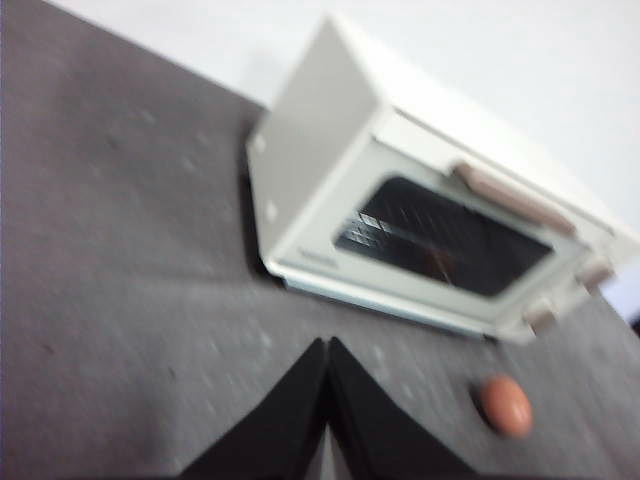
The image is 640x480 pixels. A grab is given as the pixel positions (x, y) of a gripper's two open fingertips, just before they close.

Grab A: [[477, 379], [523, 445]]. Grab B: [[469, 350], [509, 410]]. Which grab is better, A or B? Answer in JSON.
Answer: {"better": "A", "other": "finger_hits_object"}

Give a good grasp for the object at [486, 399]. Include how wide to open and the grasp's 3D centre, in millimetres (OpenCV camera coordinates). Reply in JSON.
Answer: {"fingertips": [[469, 375], [526, 452]], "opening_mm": 86, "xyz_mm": [171, 174, 462]}

